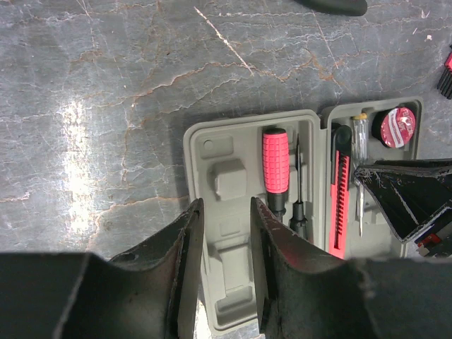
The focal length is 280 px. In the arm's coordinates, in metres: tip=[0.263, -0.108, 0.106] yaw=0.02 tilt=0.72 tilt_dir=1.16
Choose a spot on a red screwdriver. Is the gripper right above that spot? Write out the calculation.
Red screwdriver: at (276, 161)
Spot straight below the gripper: (194, 175)
Offset right in the picture: about 0.071 m
Offset up in the picture: about 0.007 m
Picture right, in the arm's axes = (cos(yaw), sin(yaw)) = (cos(0.02), sin(0.02)) = (1.000, 0.020)
Picture up, in the arm's axes = (-sin(yaw), cos(yaw)) = (-0.020, 1.000)
Move = offset right * picture right + offset up * picture up = 0.071 * (1.000, 0.020) + 0.007 * (-0.020, 1.000) = (0.071, 0.008) m
Target = tip + move = (0.263, -0.108) + (0.071, 0.008) = (0.334, -0.100) m
Length of the move = sqrt(0.071^2 + 0.008^2) = 0.071 m
Lined up (within 0.02 m)? 0.071 >= 0.02, so no
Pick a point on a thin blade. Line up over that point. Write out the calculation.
Thin blade: at (299, 181)
Spot straight below the gripper: (194, 175)
Offset right in the picture: about 0.099 m
Offset up in the picture: about -0.015 m
Picture right, in the arm's axes = (cos(yaw), sin(yaw)) = (cos(0.02), sin(0.02)) = (1.000, 0.020)
Picture up, in the arm's axes = (-sin(yaw), cos(yaw)) = (-0.020, 1.000)
Move = offset right * picture right + offset up * picture up = 0.099 * (1.000, 0.020) + (-0.015) * (-0.020, 1.000) = (0.099, -0.013) m
Target = tip + move = (0.263, -0.108) + (0.099, -0.013) = (0.362, -0.121) m
Length of the move = sqrt(0.099^2 + (-0.013)^2) = 0.100 m
Lined up before moving (within 0.02 m)? 0.100 >= 0.02, so no
